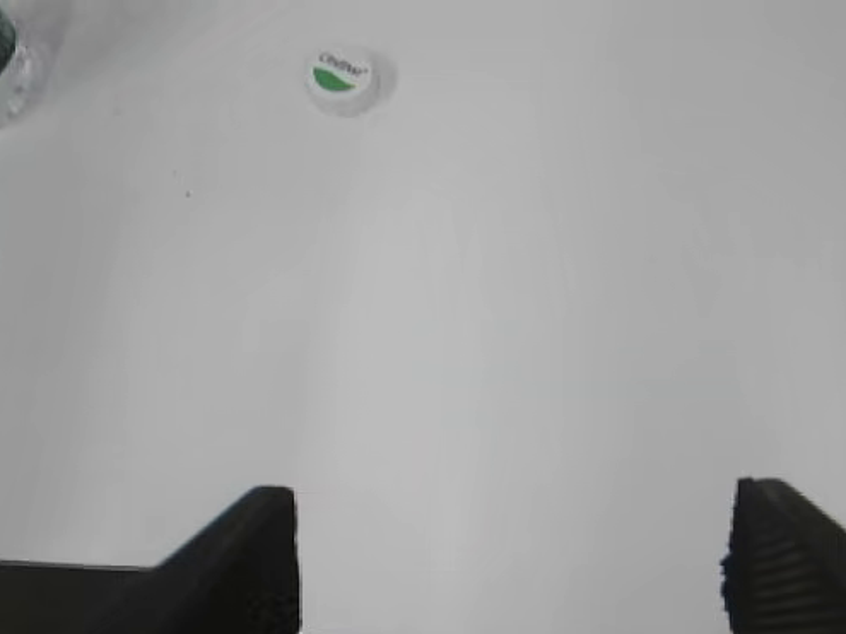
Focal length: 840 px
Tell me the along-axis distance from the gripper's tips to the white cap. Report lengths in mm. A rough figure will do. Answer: about 332 mm
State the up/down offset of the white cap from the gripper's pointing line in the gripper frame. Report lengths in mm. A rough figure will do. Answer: 36 mm up
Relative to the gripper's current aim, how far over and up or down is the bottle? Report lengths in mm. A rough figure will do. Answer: 218 mm to the left / 39 mm up
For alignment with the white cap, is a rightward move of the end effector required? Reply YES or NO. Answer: NO
